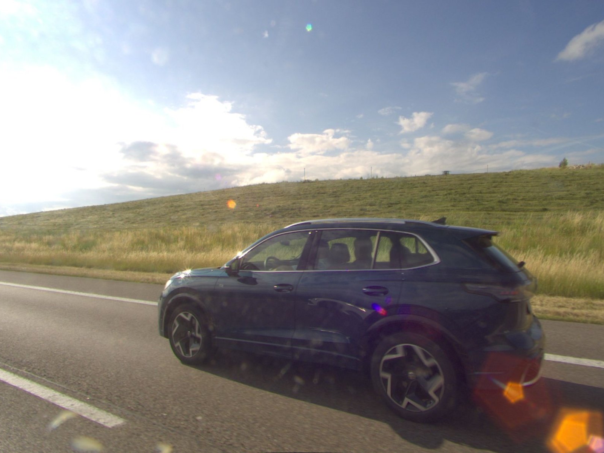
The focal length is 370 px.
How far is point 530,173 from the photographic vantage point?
62213mm

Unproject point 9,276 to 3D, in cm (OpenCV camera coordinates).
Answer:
(-1191, 197, 1495)

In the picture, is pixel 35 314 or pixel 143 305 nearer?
pixel 35 314

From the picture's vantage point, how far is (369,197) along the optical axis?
52122 millimetres

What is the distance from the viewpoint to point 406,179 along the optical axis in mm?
76924

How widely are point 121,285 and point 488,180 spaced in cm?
5665

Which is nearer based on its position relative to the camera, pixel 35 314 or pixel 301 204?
pixel 35 314

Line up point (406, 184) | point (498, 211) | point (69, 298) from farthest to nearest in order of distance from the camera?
point (406, 184) → point (498, 211) → point (69, 298)

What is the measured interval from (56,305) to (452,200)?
3896 centimetres

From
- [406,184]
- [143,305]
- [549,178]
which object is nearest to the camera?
[143,305]

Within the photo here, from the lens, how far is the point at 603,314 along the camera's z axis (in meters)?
7.43

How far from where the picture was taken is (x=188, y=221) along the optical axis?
162ft

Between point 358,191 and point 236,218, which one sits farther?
point 358,191

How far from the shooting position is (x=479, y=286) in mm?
2838

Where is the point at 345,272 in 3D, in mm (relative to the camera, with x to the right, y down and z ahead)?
(429, 439, 3679)

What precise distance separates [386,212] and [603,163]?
51465 millimetres

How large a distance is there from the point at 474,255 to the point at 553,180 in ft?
193

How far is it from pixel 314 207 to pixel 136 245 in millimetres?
22603

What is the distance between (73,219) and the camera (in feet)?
227

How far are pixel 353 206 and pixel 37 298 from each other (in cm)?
3845

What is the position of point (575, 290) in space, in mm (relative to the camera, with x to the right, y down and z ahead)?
(7057, 1600, 9605)

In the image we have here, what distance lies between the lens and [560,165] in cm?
6876

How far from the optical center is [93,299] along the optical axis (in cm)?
927
